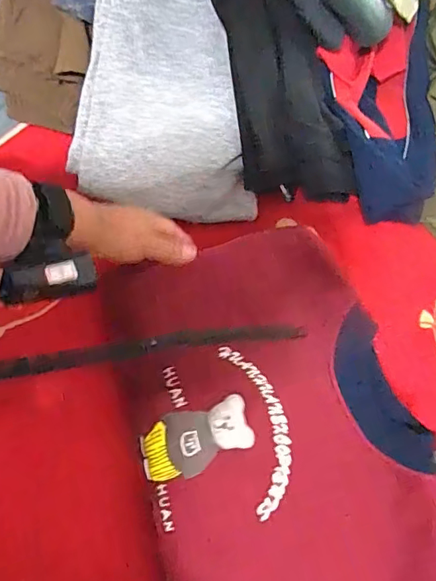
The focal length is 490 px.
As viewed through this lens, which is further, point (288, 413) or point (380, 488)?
point (288, 413)

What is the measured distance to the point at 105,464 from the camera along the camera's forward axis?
0.516m

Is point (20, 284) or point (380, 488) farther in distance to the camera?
point (380, 488)

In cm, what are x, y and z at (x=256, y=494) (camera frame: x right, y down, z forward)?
(3.4, 16.9, 43.4)

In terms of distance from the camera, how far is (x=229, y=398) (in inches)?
17.93

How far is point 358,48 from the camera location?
1.852 ft

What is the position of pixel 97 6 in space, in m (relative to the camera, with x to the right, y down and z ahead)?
(-0.139, -0.333, 0.552)

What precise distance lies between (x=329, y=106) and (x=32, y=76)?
364mm

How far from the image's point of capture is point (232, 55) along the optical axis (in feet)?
1.769

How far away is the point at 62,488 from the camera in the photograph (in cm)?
51.5

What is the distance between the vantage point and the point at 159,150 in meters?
0.559

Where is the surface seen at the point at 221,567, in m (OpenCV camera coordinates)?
(0.004, 0.223, 0.429)

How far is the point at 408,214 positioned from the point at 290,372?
268 millimetres

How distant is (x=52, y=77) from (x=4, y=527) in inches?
19.33

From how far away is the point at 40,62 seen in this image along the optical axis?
0.581 m

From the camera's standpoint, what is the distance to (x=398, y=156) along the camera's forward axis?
572 millimetres

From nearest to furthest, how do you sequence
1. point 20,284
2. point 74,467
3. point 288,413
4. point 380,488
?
point 20,284, point 380,488, point 288,413, point 74,467

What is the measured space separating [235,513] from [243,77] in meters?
0.438

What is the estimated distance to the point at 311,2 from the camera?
0.522 metres

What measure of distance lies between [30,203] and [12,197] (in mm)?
15

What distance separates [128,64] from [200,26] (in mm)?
98

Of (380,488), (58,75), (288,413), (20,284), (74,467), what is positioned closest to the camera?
(20,284)

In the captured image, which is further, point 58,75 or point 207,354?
point 58,75
